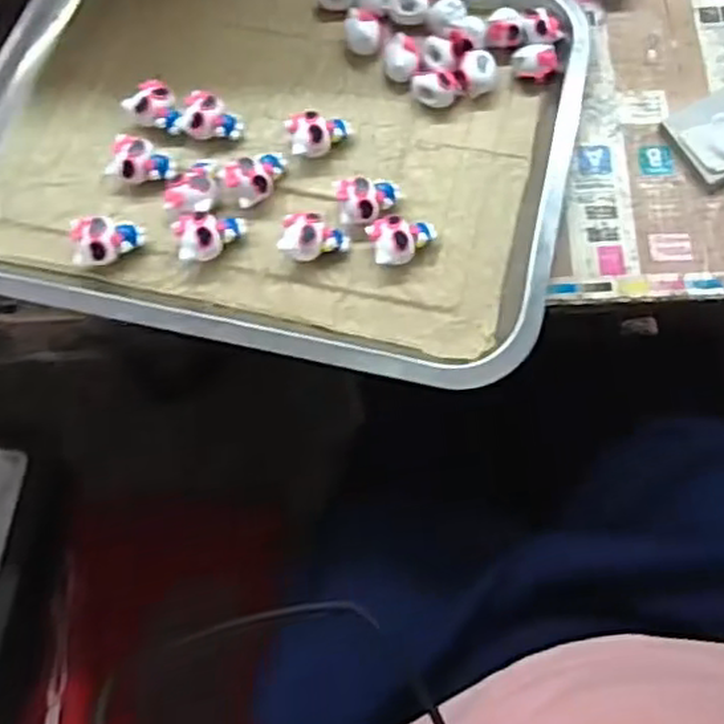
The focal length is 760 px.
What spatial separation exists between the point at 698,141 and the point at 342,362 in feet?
0.770

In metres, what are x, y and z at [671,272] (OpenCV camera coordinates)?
(0.169, -0.048, 0.393)

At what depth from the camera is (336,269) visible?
1.360 ft

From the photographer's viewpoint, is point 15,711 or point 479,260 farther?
point 15,711

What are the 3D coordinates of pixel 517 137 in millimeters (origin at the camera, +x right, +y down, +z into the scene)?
(90, -131, 419)

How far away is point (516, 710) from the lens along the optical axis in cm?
39.4

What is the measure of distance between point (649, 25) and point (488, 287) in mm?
208

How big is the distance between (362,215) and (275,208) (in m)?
0.054

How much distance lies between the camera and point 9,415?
23.05 inches

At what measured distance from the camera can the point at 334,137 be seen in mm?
423

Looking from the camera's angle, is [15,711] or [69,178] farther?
[15,711]

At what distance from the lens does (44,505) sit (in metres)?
0.591

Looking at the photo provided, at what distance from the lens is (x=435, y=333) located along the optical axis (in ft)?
1.311

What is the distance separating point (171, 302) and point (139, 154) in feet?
0.294

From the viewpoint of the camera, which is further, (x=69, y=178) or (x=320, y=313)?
(x=69, y=178)

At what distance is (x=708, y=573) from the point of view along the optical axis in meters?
0.402

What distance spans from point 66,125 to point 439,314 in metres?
0.250

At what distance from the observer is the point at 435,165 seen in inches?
16.70

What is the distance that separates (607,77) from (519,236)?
0.414 feet

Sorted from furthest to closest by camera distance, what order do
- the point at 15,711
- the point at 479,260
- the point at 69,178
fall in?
the point at 15,711 → the point at 69,178 → the point at 479,260

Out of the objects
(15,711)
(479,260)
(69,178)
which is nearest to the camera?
(479,260)

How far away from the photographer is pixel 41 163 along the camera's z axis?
455 millimetres

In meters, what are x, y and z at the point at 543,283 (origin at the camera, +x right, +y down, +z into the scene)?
(0.093, -0.041, 0.381)
